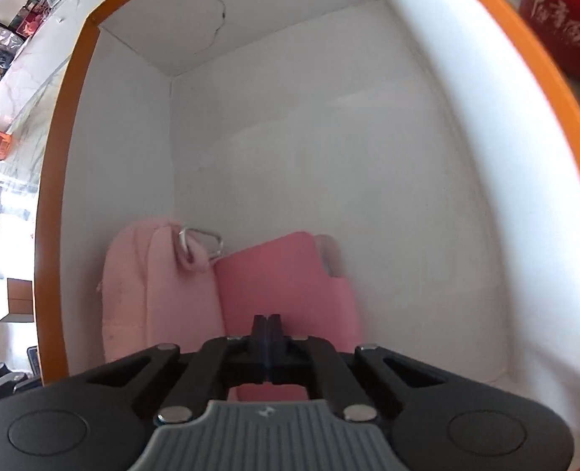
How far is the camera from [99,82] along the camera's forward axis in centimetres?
17.6

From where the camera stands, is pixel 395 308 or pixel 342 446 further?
pixel 395 308

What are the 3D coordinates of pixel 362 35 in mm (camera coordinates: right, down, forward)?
(56, -150, 196)

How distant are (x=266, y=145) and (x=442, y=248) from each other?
13.1cm

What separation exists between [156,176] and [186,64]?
0.359 ft

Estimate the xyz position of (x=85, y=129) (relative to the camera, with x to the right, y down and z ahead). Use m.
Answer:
(-0.131, -0.071, 0.163)

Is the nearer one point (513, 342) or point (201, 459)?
point (201, 459)

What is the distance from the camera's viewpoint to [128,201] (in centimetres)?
18.8

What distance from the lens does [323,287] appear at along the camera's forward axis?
5.65 inches

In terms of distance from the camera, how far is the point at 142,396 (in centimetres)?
5.8

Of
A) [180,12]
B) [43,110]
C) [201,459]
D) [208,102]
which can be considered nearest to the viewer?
[201,459]

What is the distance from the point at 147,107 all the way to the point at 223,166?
89mm

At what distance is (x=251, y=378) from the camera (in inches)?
3.30

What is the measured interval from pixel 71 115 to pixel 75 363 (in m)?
0.150

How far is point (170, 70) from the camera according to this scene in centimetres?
23.6

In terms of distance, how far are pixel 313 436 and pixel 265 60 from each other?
24.9cm

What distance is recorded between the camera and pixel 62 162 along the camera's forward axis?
14.4 cm

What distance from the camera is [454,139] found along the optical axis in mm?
162

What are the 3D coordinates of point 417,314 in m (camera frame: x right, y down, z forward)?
(0.070, 0.042, 0.157)

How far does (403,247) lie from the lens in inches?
6.56

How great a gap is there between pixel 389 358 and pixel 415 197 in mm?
114

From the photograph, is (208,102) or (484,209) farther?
(208,102)

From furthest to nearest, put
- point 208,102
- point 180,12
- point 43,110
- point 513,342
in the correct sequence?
point 43,110, point 208,102, point 180,12, point 513,342
